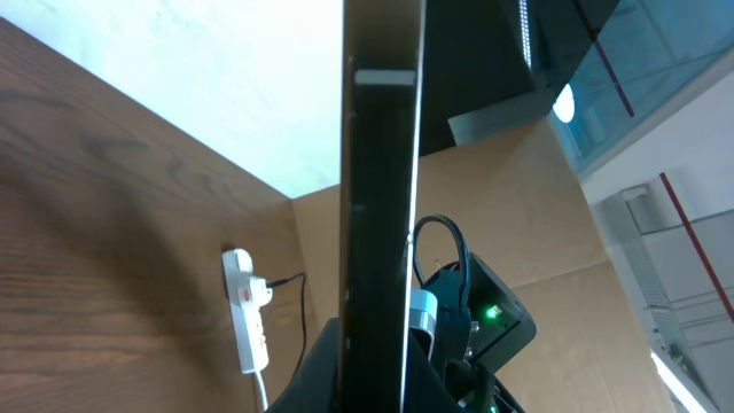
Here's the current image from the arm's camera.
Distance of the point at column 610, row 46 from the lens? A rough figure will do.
249 cm.
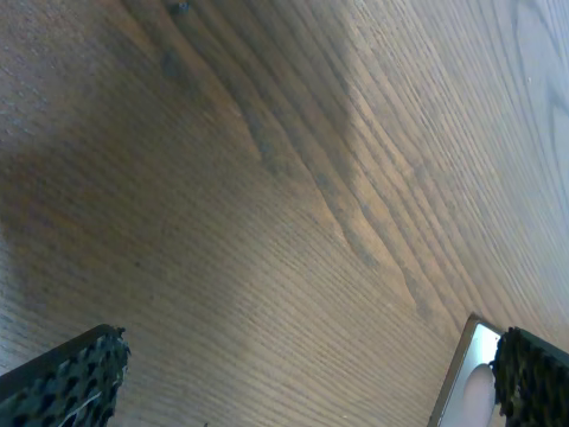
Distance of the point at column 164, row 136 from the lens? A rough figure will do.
16 cm.
